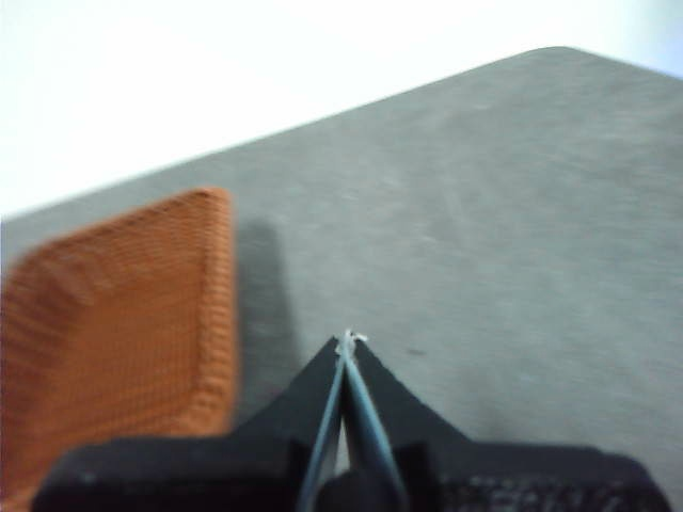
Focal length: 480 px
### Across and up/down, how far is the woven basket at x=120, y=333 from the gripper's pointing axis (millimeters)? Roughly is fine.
Left: 173 mm, then down: 115 mm.

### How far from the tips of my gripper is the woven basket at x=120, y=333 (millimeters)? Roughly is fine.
About 291 mm.

